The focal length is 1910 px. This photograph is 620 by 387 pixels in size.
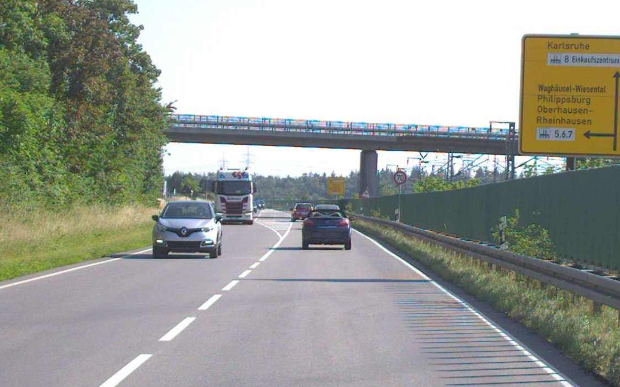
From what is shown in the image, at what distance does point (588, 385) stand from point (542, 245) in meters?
12.3

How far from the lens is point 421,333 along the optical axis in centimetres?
2195

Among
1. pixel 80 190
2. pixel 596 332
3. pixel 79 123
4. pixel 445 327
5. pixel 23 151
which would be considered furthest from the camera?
pixel 80 190

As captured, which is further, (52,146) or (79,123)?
(79,123)

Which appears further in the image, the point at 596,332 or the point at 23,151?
the point at 23,151

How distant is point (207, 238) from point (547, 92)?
51.1 ft

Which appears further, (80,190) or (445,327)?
(80,190)

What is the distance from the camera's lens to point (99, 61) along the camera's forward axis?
75.6m

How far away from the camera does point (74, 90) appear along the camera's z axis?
68.9 meters

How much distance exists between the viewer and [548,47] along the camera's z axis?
39818mm

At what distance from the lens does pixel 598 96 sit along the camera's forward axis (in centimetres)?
3965

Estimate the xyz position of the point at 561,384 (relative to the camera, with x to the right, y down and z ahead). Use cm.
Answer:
(213, 161, 1614)

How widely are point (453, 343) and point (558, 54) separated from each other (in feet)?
66.2

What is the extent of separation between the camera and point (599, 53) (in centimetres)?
3964

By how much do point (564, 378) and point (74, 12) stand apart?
5986 cm

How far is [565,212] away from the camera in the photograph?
2835 centimetres

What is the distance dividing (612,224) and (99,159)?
5586 cm

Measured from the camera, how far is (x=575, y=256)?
26722 millimetres

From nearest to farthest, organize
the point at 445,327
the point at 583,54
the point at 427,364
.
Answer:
the point at 427,364 < the point at 445,327 < the point at 583,54

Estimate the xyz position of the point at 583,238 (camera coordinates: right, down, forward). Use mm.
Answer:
(3719, 600, 25913)

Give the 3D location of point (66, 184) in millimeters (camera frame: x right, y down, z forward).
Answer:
(-9099, -350, 71962)

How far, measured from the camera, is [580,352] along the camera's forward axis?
64.7 feet

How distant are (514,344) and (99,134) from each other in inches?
2251
